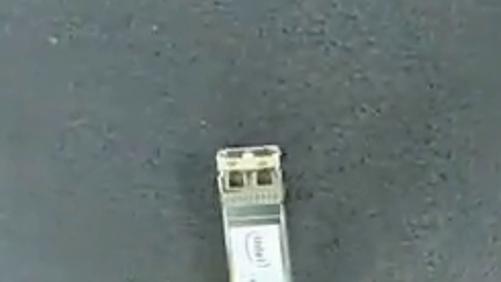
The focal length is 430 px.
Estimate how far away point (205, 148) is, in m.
0.097
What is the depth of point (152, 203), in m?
0.097
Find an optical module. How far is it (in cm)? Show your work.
Position in the image: (256, 272)
Opposite edges: (228, 262), (289, 256)
Size in pixels = sqrt((289 - 228)^2 + (262 - 256)^2) = 61 px
True size: about 1.3 cm
Distance from the camera = focal length * true size / size in pixels = 430 * 1.3 / 61 = 9.2 cm
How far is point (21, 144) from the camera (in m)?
0.097
